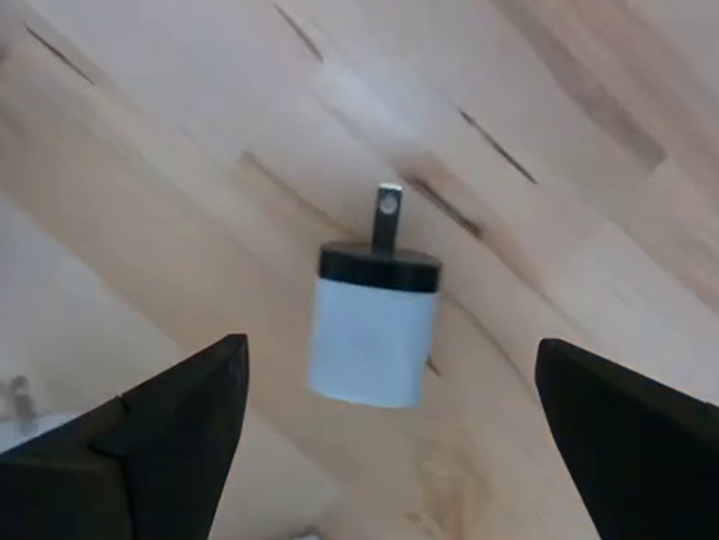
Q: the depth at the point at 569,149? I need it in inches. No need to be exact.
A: 5 in
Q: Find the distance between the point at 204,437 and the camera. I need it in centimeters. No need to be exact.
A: 8 cm
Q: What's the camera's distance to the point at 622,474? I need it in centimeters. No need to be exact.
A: 8 cm
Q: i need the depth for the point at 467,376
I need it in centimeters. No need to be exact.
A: 14 cm
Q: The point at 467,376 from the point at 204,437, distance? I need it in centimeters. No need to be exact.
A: 8 cm
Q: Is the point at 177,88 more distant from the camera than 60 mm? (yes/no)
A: yes
